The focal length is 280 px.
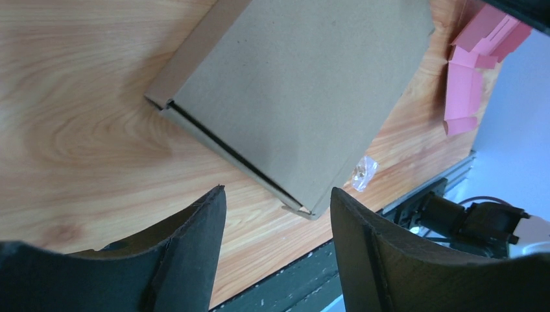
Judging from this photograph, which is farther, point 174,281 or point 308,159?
point 308,159

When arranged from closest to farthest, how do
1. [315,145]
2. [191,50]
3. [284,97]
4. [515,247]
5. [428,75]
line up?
[191,50], [284,97], [315,145], [428,75], [515,247]

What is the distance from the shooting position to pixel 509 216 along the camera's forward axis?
1.363ft

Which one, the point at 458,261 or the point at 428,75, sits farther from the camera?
the point at 428,75

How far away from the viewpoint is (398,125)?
35.4cm

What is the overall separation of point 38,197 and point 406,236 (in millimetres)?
157

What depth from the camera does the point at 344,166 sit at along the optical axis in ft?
0.708

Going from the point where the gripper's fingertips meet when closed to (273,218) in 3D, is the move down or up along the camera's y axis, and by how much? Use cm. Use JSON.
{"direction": "down", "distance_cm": 3.5}

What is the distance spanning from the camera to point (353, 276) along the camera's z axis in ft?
0.331

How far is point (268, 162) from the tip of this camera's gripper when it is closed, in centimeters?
2.3

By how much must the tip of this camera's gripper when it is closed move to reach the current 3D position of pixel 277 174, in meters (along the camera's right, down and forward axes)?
(0.000, -0.008, 0.025)

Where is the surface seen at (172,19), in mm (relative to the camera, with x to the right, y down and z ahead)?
(-54, -70, 140)

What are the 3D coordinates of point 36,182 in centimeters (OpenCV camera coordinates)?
(-11.1, 1.1, 12.6)

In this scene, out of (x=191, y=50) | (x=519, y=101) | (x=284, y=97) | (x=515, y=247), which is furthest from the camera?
(x=519, y=101)

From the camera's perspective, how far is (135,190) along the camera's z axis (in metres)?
0.158

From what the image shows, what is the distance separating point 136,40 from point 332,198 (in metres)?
0.122

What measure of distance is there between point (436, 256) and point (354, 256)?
3.9 centimetres

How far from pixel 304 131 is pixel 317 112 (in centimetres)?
1.5

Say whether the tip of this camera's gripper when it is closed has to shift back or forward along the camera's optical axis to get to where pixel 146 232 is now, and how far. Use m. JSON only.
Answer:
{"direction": "back", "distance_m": 0.064}

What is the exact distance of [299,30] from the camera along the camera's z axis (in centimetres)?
15.0

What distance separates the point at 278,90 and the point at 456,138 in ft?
1.691

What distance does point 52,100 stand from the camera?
120 millimetres

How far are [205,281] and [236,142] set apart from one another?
0.226ft

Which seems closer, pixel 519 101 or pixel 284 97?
pixel 284 97

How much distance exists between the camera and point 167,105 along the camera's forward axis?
125 millimetres

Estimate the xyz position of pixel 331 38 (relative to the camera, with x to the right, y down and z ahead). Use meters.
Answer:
(0.030, -0.071, 0.166)

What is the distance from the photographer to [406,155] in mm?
406
